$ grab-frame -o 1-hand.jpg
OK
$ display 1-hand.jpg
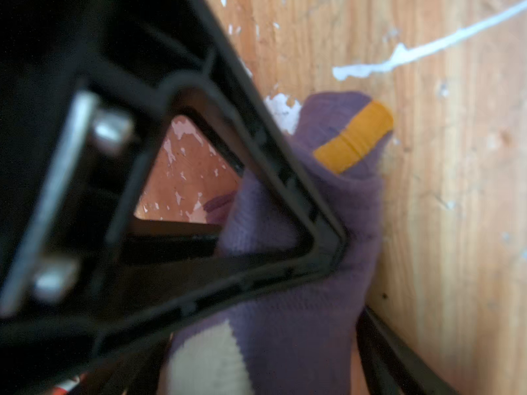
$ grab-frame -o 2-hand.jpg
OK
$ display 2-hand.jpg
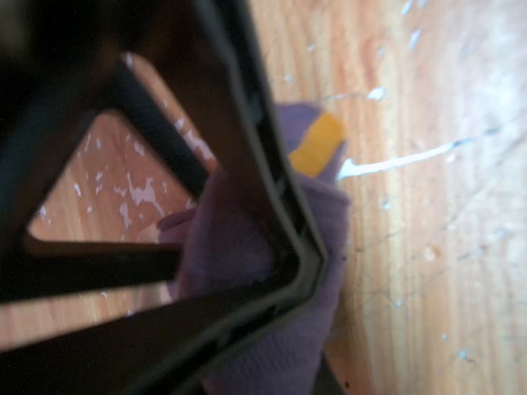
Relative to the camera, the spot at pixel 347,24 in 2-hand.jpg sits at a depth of seven centimetres.
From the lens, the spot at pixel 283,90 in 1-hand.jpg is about ten centimetres away.
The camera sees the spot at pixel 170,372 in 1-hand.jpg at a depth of eight centimetres.
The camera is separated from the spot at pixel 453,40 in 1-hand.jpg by six centimetres.
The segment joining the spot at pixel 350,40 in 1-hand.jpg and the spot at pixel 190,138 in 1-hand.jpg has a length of ten centimetres.
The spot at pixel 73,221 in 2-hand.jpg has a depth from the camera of eighteen centimetres.
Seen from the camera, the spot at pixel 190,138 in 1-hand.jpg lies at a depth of fourteen centimetres.
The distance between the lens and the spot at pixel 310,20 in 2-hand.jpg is eight centimetres.
